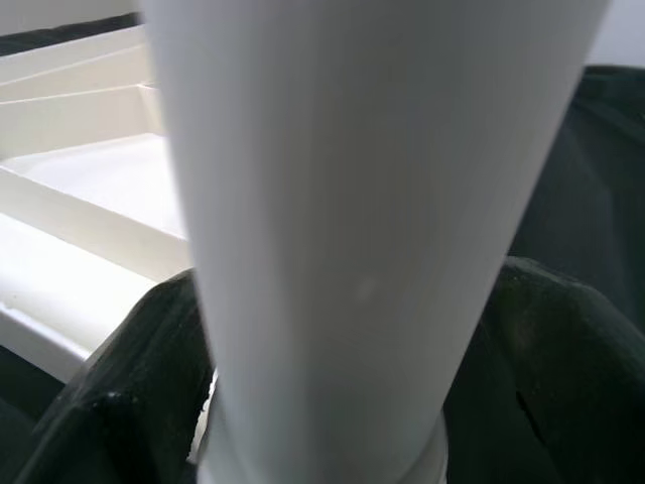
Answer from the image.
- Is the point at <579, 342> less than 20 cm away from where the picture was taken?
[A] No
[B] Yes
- [B] Yes
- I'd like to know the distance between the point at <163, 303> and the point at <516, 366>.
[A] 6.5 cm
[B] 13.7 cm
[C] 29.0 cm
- [A] 6.5 cm
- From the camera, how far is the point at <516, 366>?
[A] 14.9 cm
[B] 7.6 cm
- [B] 7.6 cm
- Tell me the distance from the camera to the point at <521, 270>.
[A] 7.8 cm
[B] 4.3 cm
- [A] 7.8 cm
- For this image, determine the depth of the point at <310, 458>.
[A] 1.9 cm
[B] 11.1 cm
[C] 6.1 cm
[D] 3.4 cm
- [C] 6.1 cm
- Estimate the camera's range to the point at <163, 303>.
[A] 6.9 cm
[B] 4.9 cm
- [A] 6.9 cm
